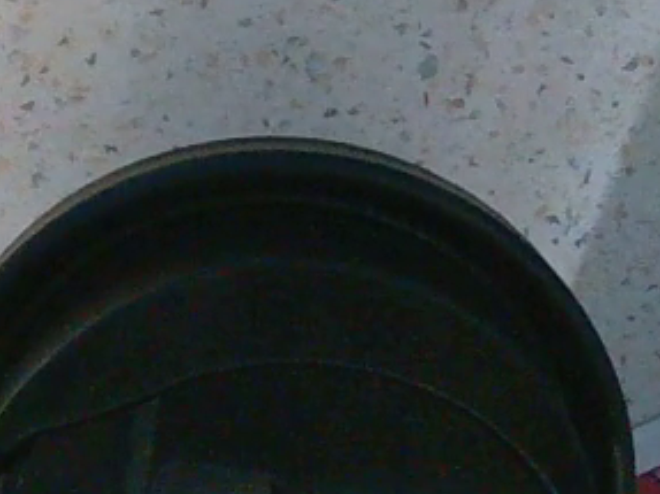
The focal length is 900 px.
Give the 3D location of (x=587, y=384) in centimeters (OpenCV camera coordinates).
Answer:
(2.9, 1.5, 10.6)

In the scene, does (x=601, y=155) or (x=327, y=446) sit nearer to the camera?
(x=327, y=446)

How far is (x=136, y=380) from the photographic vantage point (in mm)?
90

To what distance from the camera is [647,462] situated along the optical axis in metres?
0.203

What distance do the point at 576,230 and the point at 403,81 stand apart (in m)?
0.050

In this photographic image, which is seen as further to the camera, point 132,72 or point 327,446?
point 132,72

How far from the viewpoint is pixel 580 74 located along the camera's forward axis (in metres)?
0.195

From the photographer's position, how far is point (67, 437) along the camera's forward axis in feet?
0.298

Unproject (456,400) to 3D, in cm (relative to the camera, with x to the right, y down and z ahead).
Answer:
(1.3, 1.6, 9.5)

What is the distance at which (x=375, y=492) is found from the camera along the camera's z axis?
0.097 meters

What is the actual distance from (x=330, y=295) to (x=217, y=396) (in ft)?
0.051

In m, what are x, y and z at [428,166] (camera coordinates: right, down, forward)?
(0.021, -0.017, 0.196)

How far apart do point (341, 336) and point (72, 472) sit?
3.2 centimetres

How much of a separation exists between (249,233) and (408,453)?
28 millimetres

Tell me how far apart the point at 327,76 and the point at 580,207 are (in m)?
0.062

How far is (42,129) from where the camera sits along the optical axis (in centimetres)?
18.5

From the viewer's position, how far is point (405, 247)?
98 millimetres

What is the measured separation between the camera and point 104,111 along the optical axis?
18.5 cm

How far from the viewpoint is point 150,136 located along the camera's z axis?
0.616ft

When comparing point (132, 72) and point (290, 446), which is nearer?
point (290, 446)
